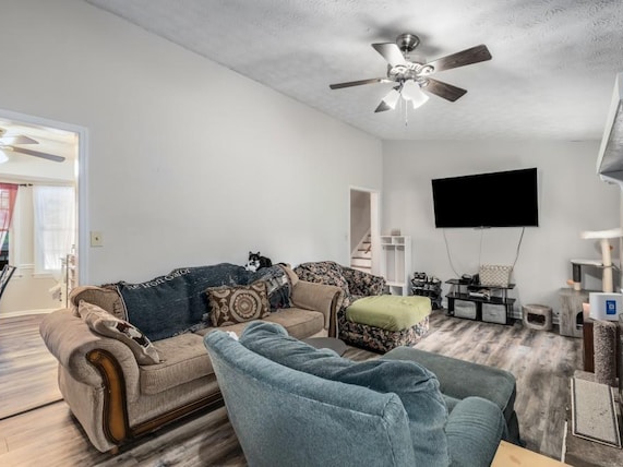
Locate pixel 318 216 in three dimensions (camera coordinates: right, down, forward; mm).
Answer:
(102, -243, 4839)

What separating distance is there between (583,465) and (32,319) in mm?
6547

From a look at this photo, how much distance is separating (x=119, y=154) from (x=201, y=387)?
2.02m

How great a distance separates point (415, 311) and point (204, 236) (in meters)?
2.37

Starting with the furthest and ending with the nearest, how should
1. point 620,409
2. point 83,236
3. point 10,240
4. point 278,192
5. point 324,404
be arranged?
point 10,240
point 278,192
point 83,236
point 620,409
point 324,404

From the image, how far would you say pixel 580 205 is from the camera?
168 inches

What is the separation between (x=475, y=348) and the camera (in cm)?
362

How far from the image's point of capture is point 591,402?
1624 millimetres

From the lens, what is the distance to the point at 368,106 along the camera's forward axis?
4.29m

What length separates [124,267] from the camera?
9.64 feet

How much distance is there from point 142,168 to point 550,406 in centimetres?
379

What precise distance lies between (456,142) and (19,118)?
520 centimetres

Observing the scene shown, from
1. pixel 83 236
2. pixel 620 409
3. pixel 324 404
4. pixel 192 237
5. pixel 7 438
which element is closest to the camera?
pixel 324 404

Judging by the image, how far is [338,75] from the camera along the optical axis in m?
3.47

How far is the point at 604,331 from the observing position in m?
2.45

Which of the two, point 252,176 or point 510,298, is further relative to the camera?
point 510,298

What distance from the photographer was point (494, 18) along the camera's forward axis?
2192 millimetres

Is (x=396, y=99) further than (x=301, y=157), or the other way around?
(x=301, y=157)

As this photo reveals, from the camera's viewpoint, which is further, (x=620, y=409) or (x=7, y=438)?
(x=7, y=438)

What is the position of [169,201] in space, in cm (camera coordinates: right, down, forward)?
(-134, -30, 323)

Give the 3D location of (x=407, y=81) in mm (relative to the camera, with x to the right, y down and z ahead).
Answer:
(784, -1236, 2704)

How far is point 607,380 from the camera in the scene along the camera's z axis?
2.33m

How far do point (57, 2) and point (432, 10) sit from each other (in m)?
2.74
